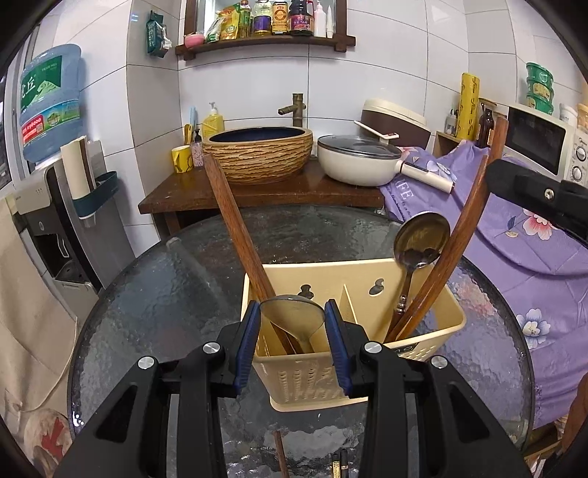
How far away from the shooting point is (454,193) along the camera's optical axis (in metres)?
0.56

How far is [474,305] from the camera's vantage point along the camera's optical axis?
300mm

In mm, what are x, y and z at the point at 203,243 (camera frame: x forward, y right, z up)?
(444, -187, 8)

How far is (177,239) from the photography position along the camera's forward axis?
0.45 meters

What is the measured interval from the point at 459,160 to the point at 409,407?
0.95 m

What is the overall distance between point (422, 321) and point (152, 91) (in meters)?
1.04

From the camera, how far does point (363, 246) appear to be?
44.1 cm

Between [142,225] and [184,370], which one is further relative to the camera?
[142,225]

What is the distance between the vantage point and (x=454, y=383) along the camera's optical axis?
47 millimetres

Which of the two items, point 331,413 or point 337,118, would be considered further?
point 337,118

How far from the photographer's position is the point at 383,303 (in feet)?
0.61

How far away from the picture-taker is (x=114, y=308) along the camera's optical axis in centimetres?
29.0

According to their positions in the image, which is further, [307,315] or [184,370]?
[307,315]

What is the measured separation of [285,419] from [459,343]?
26.8cm

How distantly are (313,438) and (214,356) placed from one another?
0.20 metres

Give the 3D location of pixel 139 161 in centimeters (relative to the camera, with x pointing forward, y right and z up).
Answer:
(59.7, -52.9, 29.4)

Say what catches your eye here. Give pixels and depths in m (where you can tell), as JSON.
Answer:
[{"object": "cream caddy", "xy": [422, 331]}, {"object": "round glass bench", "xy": [154, 294]}, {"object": "spoon", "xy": [294, 313], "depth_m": 0.120}]

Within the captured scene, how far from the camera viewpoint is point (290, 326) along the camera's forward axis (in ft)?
0.40
